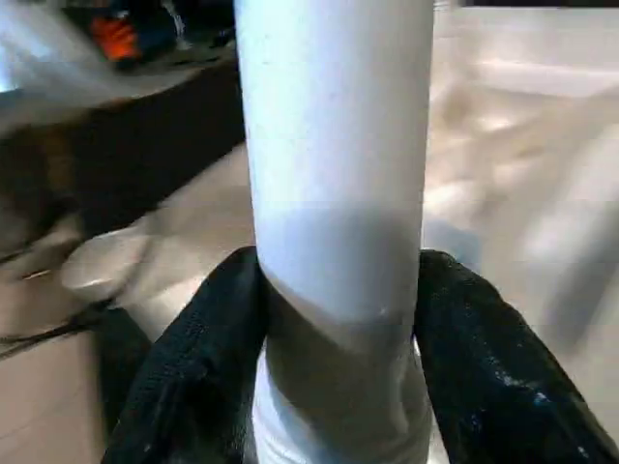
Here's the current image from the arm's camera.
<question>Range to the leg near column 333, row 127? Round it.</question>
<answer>It's about 7 centimeters away.</answer>
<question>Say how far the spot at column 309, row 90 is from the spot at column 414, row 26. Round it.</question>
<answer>I get 2 centimeters.</answer>
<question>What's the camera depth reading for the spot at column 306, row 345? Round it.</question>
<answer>Looks like 9 centimeters.</answer>
